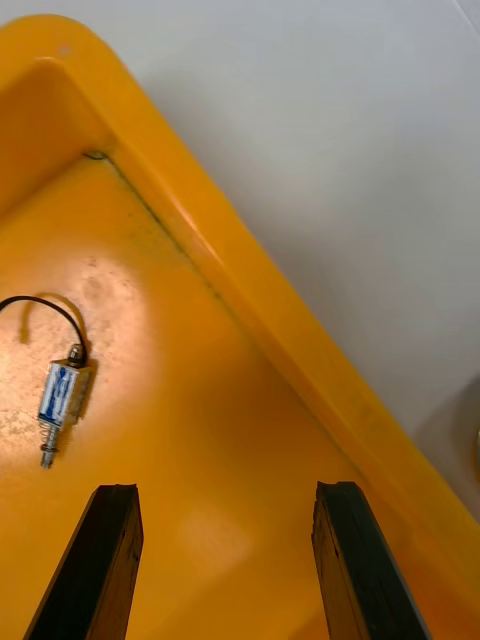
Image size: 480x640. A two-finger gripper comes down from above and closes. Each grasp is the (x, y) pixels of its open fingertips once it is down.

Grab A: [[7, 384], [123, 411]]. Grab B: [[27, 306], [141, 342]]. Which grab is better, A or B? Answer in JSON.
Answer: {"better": "A", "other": "misses"}

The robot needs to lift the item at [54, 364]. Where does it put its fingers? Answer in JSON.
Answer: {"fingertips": [[24, 390], [103, 412]]}

